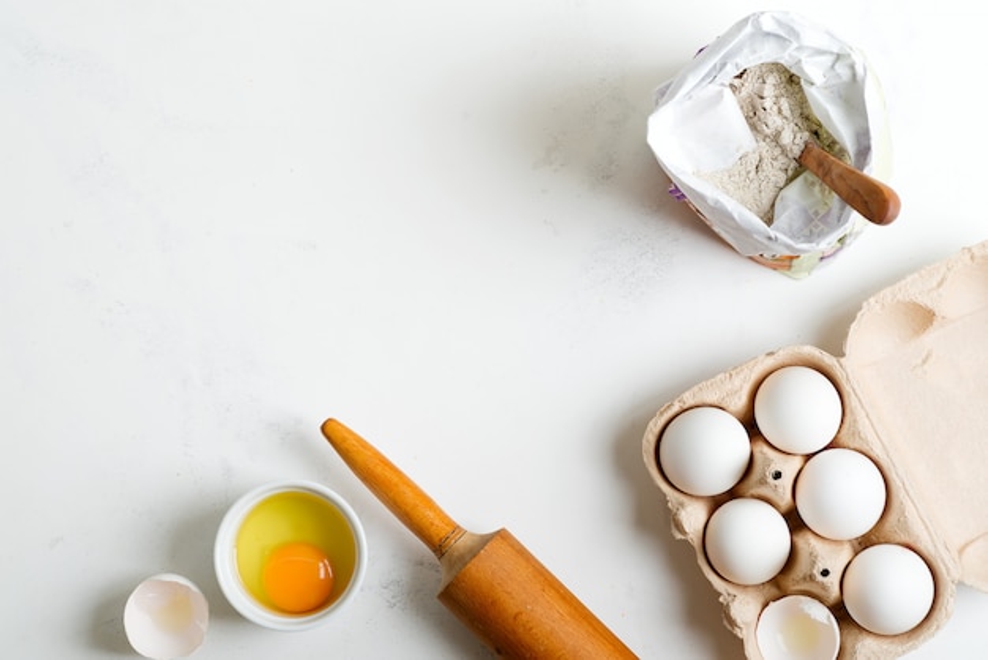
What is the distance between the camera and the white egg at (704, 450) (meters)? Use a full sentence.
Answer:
The range from the camera to the white egg at (704, 450) is 0.799 m.
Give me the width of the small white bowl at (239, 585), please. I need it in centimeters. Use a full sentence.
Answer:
The estimated width of the small white bowl at (239, 585) is 7.4 cm.
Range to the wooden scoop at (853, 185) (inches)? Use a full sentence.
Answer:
The distance from the camera to the wooden scoop at (853, 185) is 30.1 in.
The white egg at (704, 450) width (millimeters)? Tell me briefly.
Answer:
The width of the white egg at (704, 450) is 44 mm.
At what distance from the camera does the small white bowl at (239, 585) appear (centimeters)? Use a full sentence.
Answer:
Measured from the camera, the small white bowl at (239, 585) is 81.0 cm away.
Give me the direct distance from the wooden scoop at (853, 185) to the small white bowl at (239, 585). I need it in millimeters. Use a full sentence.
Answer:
The estimated distance from the small white bowl at (239, 585) to the wooden scoop at (853, 185) is 357 mm.
